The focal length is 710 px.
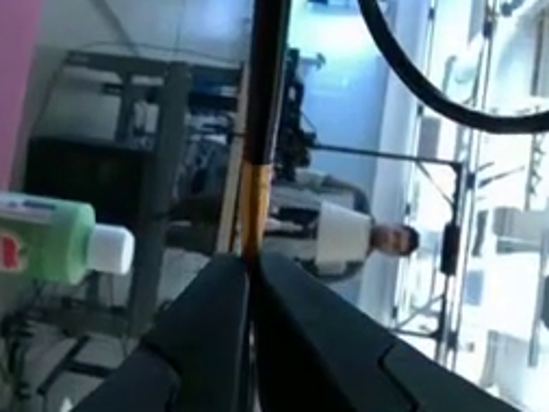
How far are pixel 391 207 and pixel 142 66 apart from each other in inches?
61.40

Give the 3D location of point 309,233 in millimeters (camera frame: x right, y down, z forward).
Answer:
(135, 109, 2989)

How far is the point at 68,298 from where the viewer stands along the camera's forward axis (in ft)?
10.30

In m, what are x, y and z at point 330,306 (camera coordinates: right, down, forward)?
(0.007, 0.012, 0.087)

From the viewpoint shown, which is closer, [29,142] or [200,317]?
[200,317]

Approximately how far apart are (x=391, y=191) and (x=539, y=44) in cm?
143.3

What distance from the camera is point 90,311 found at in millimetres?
3046

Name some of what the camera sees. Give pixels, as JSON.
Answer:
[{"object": "thin brush handle", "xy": [263, 22]}]

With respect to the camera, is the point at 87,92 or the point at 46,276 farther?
the point at 87,92

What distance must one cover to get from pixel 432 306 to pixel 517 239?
60.2 cm

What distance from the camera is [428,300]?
4031 mm

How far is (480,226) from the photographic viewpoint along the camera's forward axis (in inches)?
161.33

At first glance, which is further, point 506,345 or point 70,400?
point 506,345

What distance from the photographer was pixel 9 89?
0.47 m

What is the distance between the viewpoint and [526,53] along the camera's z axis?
441.8cm

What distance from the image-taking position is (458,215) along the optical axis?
4032 mm

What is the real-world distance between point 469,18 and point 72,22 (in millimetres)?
2544

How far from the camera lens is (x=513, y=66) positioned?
4422mm
